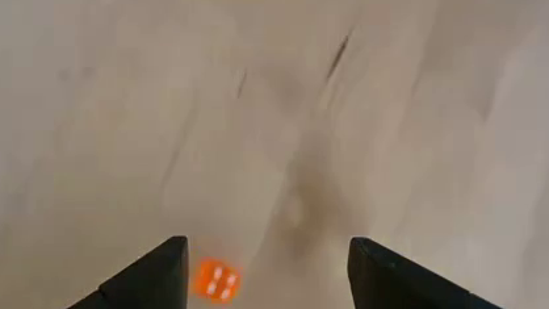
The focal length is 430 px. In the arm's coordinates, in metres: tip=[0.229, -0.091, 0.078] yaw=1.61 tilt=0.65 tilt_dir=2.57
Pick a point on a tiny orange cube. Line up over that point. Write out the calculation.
Tiny orange cube: at (218, 280)
Spot straight below the gripper: (178, 256)
Error right in the image ≈ 0.017 m
Error up in the image ≈ -0.010 m
Image right, in the arm's axes = (cos(yaw), sin(yaw)) = (cos(1.61), sin(1.61)) = (-0.039, 0.999)
Image up, in the arm's axes = (-sin(yaw), cos(yaw)) = (-0.999, -0.039)
Move = error right * image right + error up * image up = 0.017 * (-0.039, 0.999) + (-0.010) * (-0.999, -0.039) = (0.009, 0.017) m
Target = tip + move = (0.229, -0.091) + (0.009, 0.017) = (0.238, -0.074) m
Length of the move = sqrt(0.009^2 + 0.017^2) = 0.019 m
Lined up before moving (within 0.02 m)? 0.019 < 0.02, so yes
